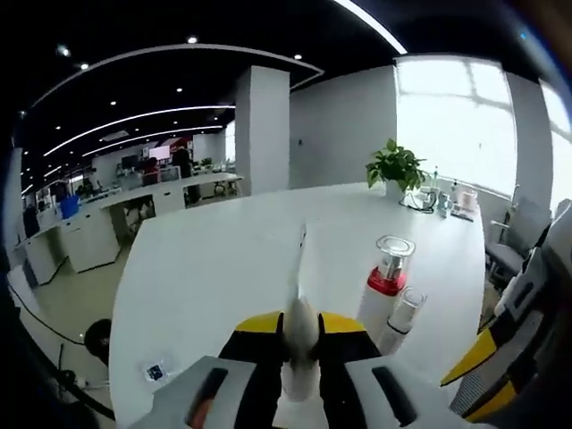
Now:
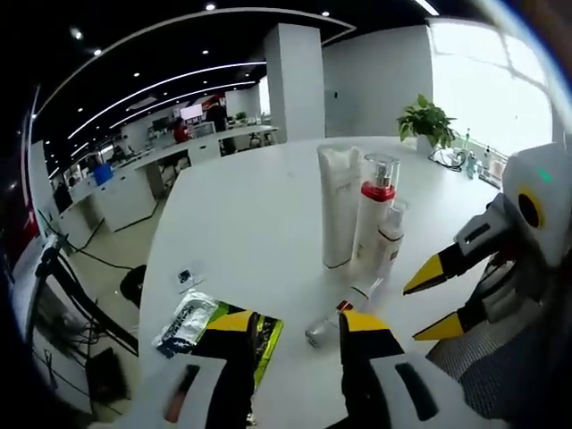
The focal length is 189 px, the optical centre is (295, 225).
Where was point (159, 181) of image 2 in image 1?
[123, 224]
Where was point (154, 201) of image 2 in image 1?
[117, 245]
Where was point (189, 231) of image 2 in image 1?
[151, 309]
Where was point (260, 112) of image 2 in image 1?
[225, 158]
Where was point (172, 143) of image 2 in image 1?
[138, 184]
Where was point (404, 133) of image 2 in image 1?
[373, 180]
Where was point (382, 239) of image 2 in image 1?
[392, 332]
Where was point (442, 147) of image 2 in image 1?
[411, 188]
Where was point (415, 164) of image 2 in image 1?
[385, 211]
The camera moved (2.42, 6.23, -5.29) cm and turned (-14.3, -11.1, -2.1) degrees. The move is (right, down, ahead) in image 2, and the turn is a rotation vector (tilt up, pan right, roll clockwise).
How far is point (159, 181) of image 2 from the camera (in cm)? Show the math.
Match in image 1: (123, 224)
Lens distortion: too large to triangulate
Estimated depth ≈ 251.9 cm
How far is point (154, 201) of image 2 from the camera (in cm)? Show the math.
Match in image 1: (117, 245)
Lens distortion: too large to triangulate
Estimated depth ≈ 217.7 cm
